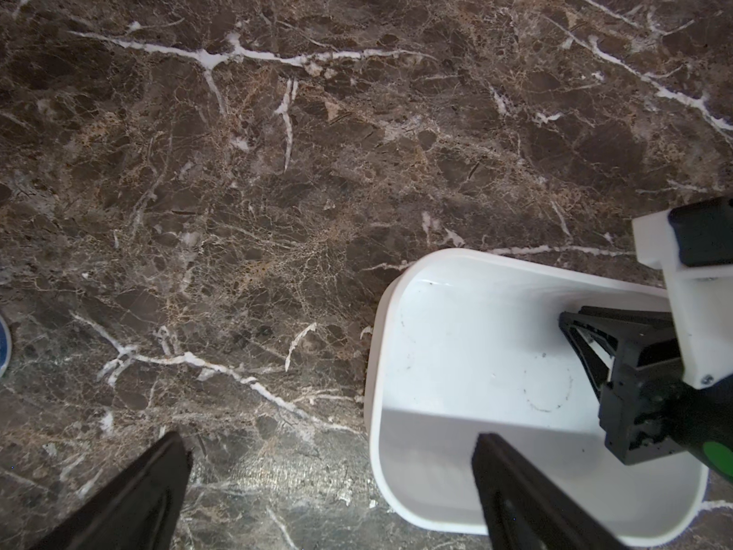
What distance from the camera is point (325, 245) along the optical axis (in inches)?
9.77

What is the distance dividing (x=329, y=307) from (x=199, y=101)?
0.183 meters

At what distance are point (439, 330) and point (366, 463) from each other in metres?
0.116

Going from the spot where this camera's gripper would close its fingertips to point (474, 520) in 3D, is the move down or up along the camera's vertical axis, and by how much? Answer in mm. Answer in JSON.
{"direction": "down", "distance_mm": 95}

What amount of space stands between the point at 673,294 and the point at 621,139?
205 mm

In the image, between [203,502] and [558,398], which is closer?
[203,502]

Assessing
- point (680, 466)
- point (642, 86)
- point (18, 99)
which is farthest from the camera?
point (642, 86)

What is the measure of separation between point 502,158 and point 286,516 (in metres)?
0.332

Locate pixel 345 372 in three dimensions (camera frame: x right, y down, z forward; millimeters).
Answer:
(-18, 73, 248)

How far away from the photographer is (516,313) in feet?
0.943

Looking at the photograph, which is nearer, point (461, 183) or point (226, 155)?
point (226, 155)

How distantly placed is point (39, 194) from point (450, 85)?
336 millimetres

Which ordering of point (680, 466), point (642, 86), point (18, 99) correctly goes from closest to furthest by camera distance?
point (18, 99) → point (680, 466) → point (642, 86)

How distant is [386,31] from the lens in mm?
270

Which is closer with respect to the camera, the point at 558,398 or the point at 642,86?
the point at 558,398

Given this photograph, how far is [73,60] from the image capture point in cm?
20.6

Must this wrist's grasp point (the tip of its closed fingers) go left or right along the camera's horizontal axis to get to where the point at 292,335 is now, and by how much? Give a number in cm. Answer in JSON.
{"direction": "left", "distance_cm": 4.8}

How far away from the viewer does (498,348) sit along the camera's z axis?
11.06 inches

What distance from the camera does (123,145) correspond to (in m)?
0.213

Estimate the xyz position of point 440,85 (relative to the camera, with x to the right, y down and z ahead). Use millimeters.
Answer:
(63, -156, 281)

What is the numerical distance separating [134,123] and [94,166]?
1.67 inches

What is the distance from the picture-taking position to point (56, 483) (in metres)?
0.192

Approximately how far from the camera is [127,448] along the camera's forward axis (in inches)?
8.06

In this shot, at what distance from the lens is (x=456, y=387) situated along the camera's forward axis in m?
0.269

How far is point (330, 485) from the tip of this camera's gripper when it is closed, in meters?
0.181

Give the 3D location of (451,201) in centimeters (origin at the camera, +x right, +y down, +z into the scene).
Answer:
(7.1, -6.0, 27.8)

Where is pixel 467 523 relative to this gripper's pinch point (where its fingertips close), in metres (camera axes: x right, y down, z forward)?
(0.072, 0.093, 0.105)
